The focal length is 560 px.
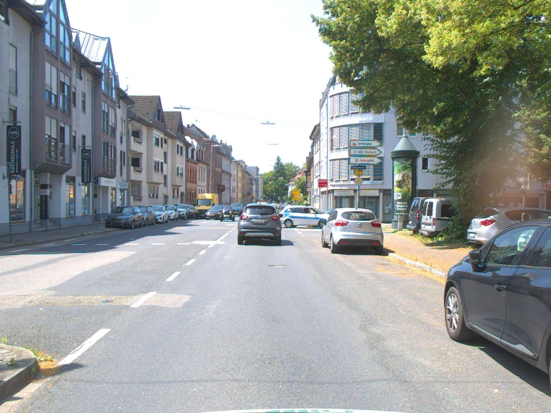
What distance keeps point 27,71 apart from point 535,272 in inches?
1144

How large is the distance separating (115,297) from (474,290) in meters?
5.90

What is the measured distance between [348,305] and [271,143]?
60397mm

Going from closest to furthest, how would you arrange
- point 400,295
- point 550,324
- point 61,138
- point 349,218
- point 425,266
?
point 550,324 → point 400,295 → point 425,266 → point 349,218 → point 61,138

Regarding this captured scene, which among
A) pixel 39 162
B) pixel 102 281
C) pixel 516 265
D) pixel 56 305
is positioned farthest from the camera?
pixel 39 162

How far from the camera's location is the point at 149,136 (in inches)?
2383

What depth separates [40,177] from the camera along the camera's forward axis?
110 ft

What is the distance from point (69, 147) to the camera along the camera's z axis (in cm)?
3376

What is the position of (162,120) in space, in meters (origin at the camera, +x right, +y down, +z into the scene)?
(-13.15, -9.55, 64.80)

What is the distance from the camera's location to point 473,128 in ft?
64.0

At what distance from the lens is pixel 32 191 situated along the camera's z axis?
95.5 ft

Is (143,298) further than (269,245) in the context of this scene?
No

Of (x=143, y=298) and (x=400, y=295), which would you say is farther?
(x=400, y=295)

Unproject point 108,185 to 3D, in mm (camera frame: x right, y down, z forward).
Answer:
(-13026, -1578, 43658)

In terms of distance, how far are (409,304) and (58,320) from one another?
5.23 metres

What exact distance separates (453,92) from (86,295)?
15413 mm

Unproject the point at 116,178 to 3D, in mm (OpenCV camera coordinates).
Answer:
(-13893, -2355, 48742)

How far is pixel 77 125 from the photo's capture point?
123 ft

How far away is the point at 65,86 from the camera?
3321 cm

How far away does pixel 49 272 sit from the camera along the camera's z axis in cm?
1308

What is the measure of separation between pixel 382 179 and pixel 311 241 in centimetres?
2460

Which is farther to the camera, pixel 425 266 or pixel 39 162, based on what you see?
pixel 39 162

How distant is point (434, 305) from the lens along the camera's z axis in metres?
8.86
